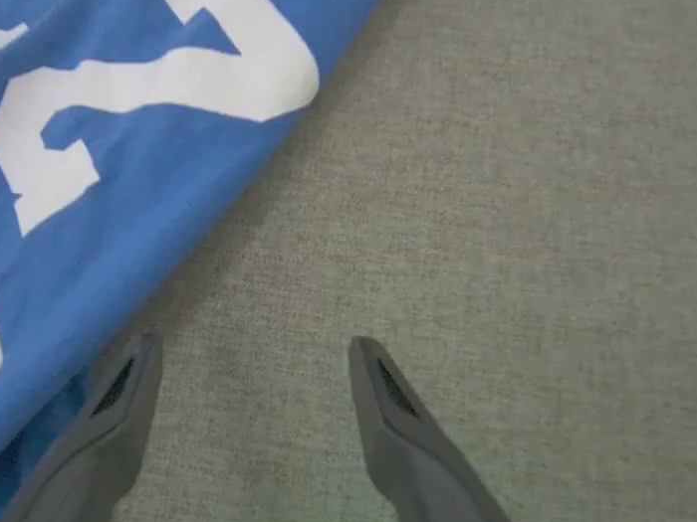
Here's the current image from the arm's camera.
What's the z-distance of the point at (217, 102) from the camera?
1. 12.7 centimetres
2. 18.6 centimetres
1
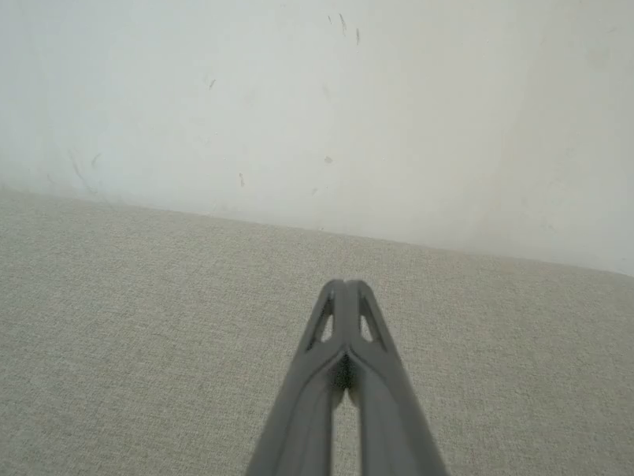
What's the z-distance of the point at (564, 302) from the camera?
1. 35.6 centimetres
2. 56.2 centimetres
1
